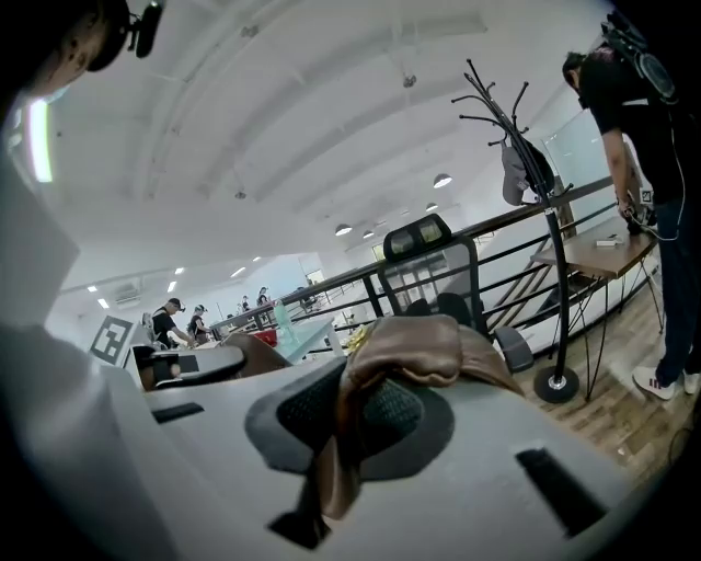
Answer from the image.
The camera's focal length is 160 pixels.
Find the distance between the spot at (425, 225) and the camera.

That's 30.4 in.

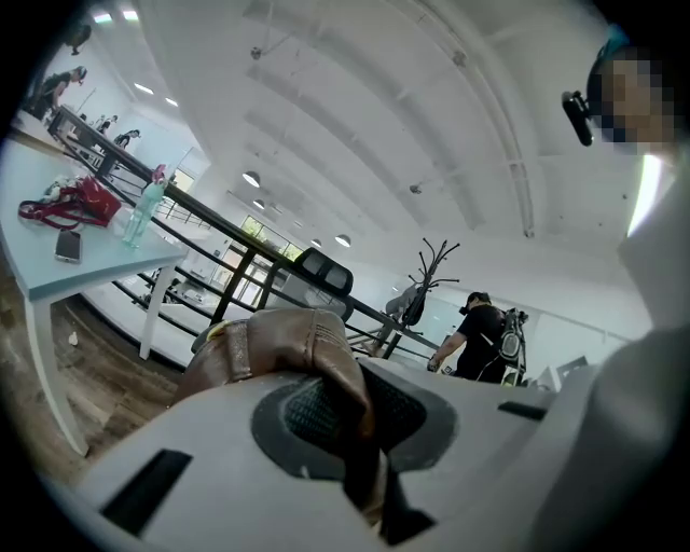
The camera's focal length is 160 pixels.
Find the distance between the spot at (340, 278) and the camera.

That's 36.8 in.

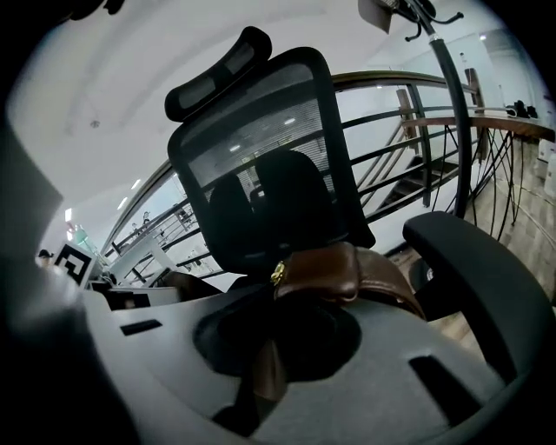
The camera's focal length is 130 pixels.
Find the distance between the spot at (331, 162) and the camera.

That's 9.4 in.

